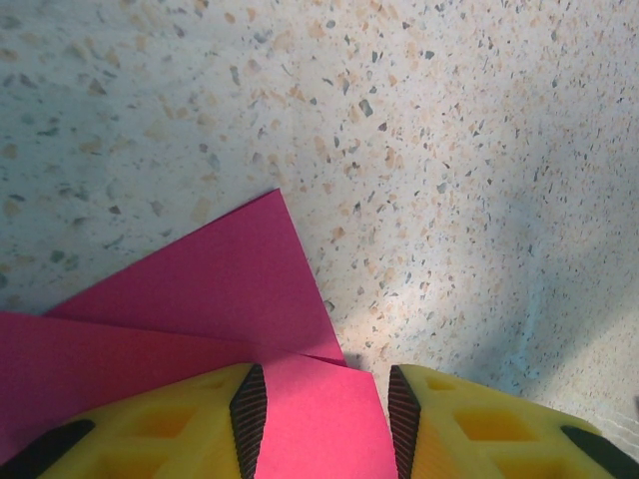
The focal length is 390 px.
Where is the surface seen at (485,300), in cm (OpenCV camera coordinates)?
(6.6, 2.4, 15.3)

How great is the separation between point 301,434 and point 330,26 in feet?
0.334

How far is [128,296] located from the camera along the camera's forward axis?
0.235 ft

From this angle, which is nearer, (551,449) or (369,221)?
(551,449)

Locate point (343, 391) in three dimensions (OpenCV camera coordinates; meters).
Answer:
(0.007, 0.043, 0.110)

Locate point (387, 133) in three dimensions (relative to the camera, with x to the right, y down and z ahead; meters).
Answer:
(0.018, -0.029, 0.105)

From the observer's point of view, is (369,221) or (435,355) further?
(435,355)

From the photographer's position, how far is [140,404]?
6.9 centimetres

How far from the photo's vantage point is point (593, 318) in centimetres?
23.7

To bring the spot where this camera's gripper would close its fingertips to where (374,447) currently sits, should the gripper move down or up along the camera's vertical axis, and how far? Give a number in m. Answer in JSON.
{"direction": "down", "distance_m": 0.033}

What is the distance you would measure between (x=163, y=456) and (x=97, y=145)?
0.166 ft

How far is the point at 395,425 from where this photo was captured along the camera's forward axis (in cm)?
8.9

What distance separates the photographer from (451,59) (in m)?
0.114

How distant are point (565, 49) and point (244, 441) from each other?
0.179 m

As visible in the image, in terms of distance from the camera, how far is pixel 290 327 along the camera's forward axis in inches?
3.73

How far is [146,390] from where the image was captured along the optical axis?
0.075 m

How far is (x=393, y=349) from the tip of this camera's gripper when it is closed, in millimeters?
38

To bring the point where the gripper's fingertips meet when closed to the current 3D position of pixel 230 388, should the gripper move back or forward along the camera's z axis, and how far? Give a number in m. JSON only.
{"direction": "back", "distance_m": 0.018}

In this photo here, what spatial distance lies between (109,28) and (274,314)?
6.4cm

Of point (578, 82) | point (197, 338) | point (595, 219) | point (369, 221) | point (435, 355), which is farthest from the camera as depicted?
point (595, 219)

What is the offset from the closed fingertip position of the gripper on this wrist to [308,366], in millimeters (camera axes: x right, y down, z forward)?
(-4, -1, 7)

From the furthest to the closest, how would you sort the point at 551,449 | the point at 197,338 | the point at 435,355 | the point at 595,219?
the point at 595,219 > the point at 435,355 > the point at 197,338 > the point at 551,449

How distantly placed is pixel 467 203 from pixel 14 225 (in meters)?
0.123

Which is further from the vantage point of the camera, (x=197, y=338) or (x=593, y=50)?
(x=593, y=50)

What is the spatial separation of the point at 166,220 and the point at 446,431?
0.061m

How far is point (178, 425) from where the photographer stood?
7.0 centimetres

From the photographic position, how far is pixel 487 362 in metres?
0.164
